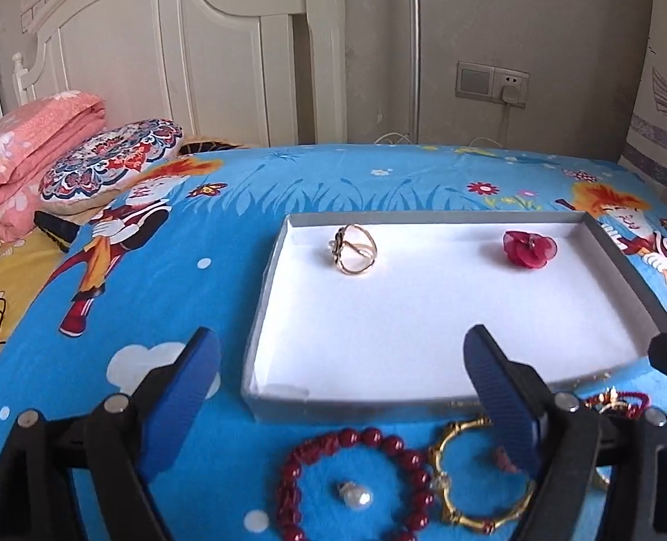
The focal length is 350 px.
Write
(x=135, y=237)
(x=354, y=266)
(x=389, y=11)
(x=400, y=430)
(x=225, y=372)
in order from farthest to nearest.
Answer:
(x=389, y=11) → (x=135, y=237) → (x=354, y=266) → (x=225, y=372) → (x=400, y=430)

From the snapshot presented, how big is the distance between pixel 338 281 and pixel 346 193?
0.146 m

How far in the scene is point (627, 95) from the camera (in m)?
0.539

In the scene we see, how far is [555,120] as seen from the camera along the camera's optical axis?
25.84 inches

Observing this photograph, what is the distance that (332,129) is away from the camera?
2.536 feet

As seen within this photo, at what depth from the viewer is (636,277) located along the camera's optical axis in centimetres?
20.5

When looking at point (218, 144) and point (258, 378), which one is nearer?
point (258, 378)

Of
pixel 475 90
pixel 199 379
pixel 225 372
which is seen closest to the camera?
pixel 199 379

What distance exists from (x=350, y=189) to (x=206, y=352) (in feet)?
1.001

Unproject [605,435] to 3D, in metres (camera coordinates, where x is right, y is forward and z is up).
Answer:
(0.064, 0.058, -0.042)

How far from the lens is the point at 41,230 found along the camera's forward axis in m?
0.665

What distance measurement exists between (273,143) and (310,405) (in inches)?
31.78

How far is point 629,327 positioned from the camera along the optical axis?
20.0cm

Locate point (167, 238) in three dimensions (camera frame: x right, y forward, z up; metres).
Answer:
(-0.166, 0.323, 0.030)

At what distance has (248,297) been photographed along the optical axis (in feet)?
0.852

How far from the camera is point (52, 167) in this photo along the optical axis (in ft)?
1.890

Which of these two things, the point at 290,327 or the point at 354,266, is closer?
the point at 290,327

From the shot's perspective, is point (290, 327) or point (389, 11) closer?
point (290, 327)

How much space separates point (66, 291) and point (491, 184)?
0.480m

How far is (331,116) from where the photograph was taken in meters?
0.749

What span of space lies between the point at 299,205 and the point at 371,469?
10.60 inches

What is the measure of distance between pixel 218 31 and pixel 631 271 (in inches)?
36.47

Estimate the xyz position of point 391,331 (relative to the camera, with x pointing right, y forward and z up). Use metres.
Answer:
(0.037, 0.226, -0.041)
